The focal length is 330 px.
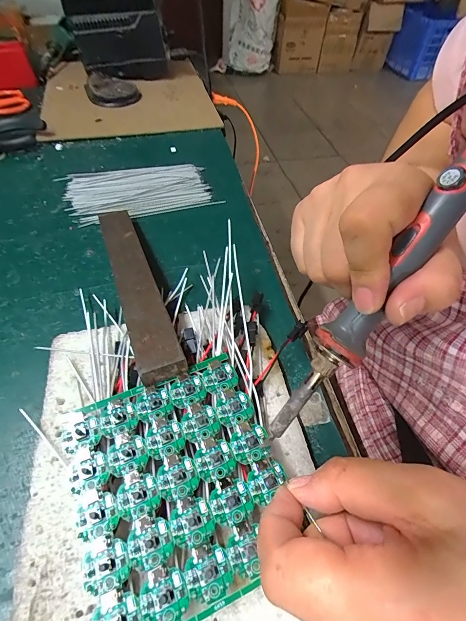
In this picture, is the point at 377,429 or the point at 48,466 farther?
the point at 377,429

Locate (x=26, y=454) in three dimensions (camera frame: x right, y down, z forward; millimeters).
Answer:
(-130, 90, 209)

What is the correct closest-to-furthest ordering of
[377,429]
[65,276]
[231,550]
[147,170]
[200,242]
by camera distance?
[231,550], [377,429], [65,276], [200,242], [147,170]

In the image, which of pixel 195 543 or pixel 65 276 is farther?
pixel 65 276

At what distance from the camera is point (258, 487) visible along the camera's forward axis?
17.7cm

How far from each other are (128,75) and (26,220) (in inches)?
15.58

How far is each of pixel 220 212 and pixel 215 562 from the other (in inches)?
12.46

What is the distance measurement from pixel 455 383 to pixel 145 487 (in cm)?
18.3

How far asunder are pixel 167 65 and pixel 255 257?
47.5cm

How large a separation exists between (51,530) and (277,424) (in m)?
0.131

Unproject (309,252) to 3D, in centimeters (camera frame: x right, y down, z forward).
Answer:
(4.3, -3.2, 18.7)

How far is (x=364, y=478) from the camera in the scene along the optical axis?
0.137 m

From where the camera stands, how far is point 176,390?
8.23 inches

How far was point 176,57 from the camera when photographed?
23.17 inches

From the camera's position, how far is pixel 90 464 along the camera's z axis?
7.18 inches

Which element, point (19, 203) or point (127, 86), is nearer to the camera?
point (19, 203)

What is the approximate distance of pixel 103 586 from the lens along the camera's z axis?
0.153 m

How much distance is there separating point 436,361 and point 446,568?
0.377ft

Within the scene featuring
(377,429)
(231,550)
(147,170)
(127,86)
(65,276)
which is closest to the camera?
(231,550)

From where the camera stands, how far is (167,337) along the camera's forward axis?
0.720 ft

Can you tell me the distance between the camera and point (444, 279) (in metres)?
0.148

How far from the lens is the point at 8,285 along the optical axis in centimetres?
29.4

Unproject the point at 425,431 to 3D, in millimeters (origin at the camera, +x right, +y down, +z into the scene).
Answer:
(122, 77, 211)
